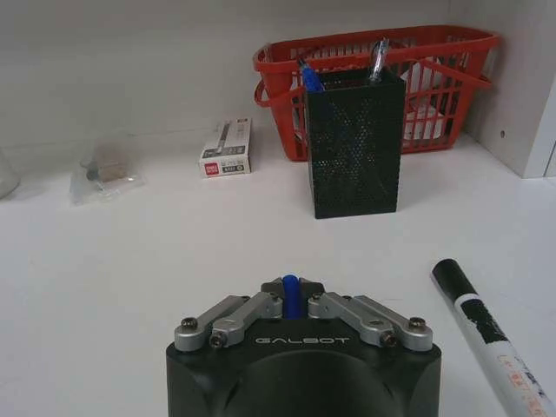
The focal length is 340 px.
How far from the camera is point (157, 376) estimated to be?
0.18 m

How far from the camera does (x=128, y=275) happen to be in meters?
0.26

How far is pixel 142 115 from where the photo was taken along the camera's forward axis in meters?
0.53

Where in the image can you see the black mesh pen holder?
(355, 142)

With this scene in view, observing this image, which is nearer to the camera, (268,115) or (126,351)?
(126,351)

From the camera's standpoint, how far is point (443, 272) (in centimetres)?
21.3

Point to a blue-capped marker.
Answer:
[290,287]

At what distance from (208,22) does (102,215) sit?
0.30 meters

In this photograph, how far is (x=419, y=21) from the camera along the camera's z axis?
17.39 inches

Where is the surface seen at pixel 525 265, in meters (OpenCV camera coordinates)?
(0.168, 0.036, 0.222)

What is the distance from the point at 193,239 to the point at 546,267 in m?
0.26

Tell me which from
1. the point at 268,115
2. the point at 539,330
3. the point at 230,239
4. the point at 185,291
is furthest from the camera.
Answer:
the point at 268,115

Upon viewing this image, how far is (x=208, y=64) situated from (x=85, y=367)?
1.377 feet

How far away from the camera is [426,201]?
0.981ft

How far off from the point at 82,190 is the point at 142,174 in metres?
0.07

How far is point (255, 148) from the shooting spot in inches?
17.54

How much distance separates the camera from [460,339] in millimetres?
183

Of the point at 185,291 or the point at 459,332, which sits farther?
the point at 185,291

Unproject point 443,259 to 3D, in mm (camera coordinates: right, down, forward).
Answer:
(120, 34, 236)
